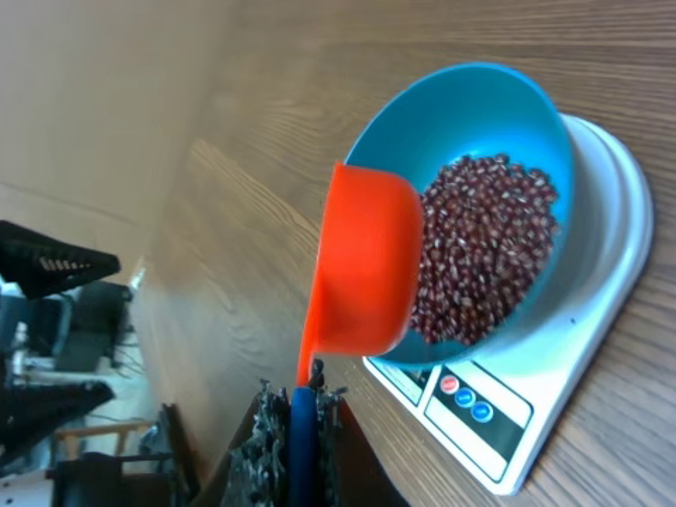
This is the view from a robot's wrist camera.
pixel (420, 404) range from camera:
32.7 cm
pixel (182, 159) range from camera:
95.7 cm
pixel (459, 254) range from camera:
28.4 cm
pixel (580, 304) range from camera:
25.1 cm
pixel (655, 26) range from camera:
28.1 cm
pixel (48, 30) range from camera:
74.5 cm
3D dist pixel (580, 304) to pixel (459, 254):
7.0 cm
pixel (275, 313) distance to camera:
53.4 cm
